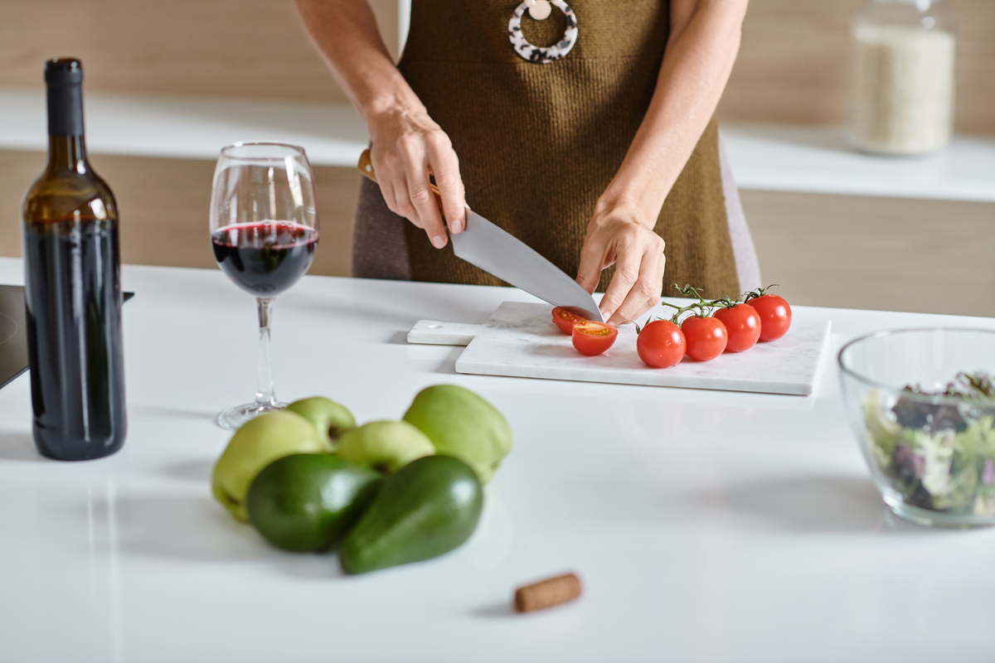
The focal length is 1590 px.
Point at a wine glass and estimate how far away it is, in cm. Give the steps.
Pixel: (263, 239)
Endpoints: (254, 415), (267, 143)
Span in the image = √((267 − 254)² + (415 − 143)²) = 272 px
True span ≈ 21.5 cm
Distance = focal length × true span / span in the image = 1590 × 21.5 / 272 = 125.7 cm
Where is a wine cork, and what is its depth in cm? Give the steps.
Pixel: (547, 592)
Endpoints: (514, 602), (579, 583)
Span in the image = √((579 − 514)² + (602 − 583)²) = 68 px
True span ≈ 4.3 cm
Distance = focal length × true span / span in the image = 1590 × 4.3 / 68 = 100.5 cm
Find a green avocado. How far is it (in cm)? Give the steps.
Pixel: (414, 516)
Endpoints: (342, 564), (476, 474)
Span in the image = √((476 − 342)² + (564 − 474)²) = 161 px
True span ≈ 10.5 cm
Distance = focal length × true span / span in the image = 1590 × 10.5 / 161 = 103.7 cm
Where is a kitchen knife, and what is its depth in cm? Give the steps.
Pixel: (512, 258)
Endpoints: (360, 163), (603, 320)
Span in the image = √((603 − 360)² + (320 − 163)²) = 289 px
True span ≈ 28.7 cm
Distance = focal length × true span / span in the image = 1590 × 28.7 / 289 = 157.9 cm
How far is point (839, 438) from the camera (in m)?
1.282
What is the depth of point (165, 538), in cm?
109.7
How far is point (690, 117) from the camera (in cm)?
180.8
